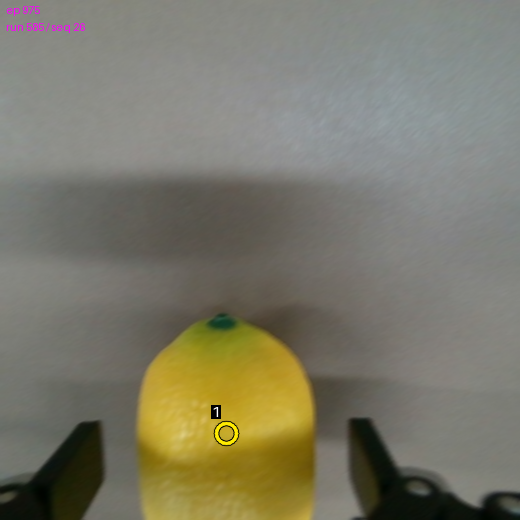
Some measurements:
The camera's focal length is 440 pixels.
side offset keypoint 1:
3 millimeters to the right
